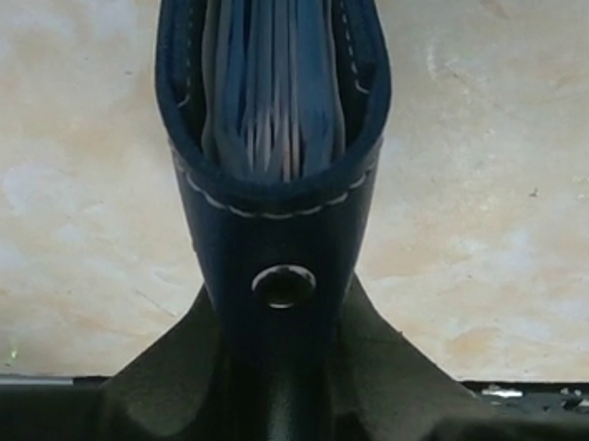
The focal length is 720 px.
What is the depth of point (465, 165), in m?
0.171
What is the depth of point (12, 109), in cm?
17.7
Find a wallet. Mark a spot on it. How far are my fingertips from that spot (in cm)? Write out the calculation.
Where the fingertips would meet: at (287, 268), depth ~ 14.9 cm
Wallet: at (273, 54), depth ~ 8.4 cm
Forward = object depth - fingertip depth = 8.4 - 14.9 = -6.5 cm
Right of the fingertips ~ -0.2 cm
Down from the fingertips ~ -3.3 cm
Distance = sqrt(forward**2 + right**2 + down**2) = sqrt((-6.5)**2 + (-0.2)**2 + (-3.3)**2) = 7.3 cm
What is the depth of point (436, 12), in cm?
13.9
